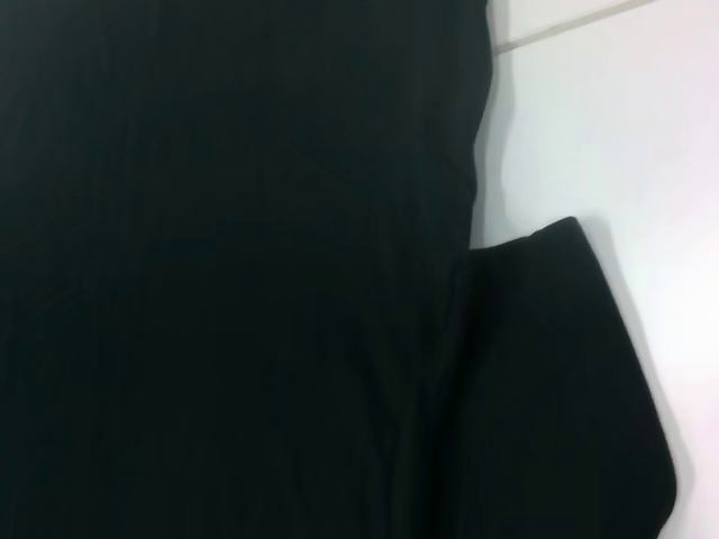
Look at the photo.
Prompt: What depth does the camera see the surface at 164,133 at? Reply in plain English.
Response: The surface at 164,133 appears at a camera distance of 17.7 in.

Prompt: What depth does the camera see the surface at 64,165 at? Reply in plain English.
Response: The surface at 64,165 appears at a camera distance of 19.3 in.

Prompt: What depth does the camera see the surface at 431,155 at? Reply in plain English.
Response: The surface at 431,155 appears at a camera distance of 13.0 in.

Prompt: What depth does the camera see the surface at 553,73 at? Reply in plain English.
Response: The surface at 553,73 appears at a camera distance of 12.6 in.

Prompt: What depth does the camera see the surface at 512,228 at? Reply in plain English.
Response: The surface at 512,228 appears at a camera distance of 11.6 in.

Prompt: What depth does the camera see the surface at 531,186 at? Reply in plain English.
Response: The surface at 531,186 appears at a camera distance of 11.7 in.

